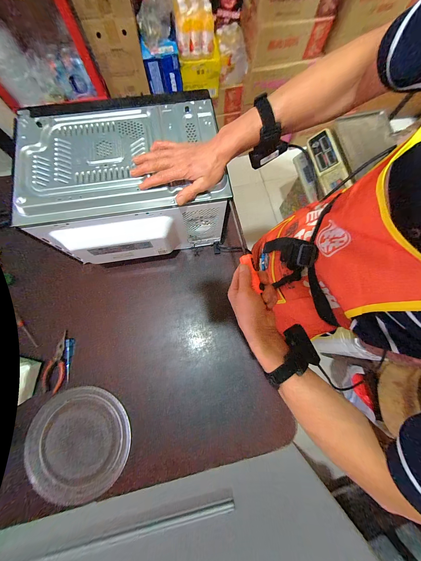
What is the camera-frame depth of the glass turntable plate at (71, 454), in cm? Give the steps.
Opposite edges: (79, 386), (78, 506)
Actual size across the view ≈ 31.4 cm
Size in pixels = sqrt((79 - 78)^2 + (506 - 386)^2) = 120 px
Focal length ≈ 200 px
Depth = focal length * actual size / size in pixels = 200 * 31.4 / 120 = 52.3 cm
